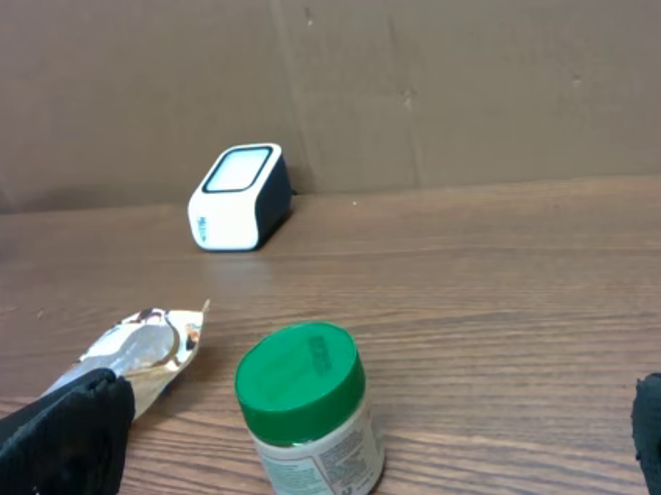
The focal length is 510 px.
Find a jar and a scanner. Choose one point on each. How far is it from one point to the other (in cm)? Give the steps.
Jar: at (307, 400), depth ~ 24.0 cm
Scanner: at (236, 194), depth ~ 57.1 cm
Offset across the image ~ 17.4 cm
Depth offset = 57.1 - 24.0 = 33.1 cm
Distance = sqrt(offset across the image**2 + depth offset**2) = sqrt(17.4**2 + 33.1**2) = 37.4 cm
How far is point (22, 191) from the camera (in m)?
0.858
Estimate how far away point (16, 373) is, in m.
0.444
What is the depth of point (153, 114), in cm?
72.1
